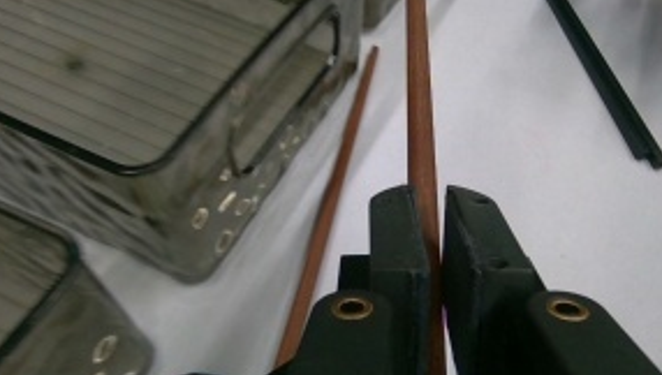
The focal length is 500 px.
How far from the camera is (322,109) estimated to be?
24.6 cm

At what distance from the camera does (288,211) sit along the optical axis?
22.4 centimetres

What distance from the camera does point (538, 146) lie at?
0.25 metres

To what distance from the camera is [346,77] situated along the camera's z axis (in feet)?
0.86

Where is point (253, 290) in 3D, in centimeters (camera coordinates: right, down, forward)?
(-3.0, 4.1, 20.3)

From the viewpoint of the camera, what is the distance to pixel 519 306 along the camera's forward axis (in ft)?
0.23

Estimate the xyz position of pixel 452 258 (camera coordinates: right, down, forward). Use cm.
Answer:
(2.2, 1.3, 8.7)

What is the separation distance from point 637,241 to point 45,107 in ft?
0.94

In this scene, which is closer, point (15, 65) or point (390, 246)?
point (390, 246)

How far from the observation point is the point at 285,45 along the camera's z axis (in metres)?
0.18

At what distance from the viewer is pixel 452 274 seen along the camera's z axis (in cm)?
8.6

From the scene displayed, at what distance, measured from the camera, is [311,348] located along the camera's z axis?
6.2cm

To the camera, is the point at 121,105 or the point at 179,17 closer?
the point at 121,105

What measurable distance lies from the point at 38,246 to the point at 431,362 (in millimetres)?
117

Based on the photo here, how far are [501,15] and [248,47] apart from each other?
0.16 m

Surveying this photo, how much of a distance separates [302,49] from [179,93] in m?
0.08

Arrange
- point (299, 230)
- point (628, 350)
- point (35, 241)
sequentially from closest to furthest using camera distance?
1. point (628, 350)
2. point (35, 241)
3. point (299, 230)

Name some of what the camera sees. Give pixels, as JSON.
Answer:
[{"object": "brown chopstick", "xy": [420, 93]}]
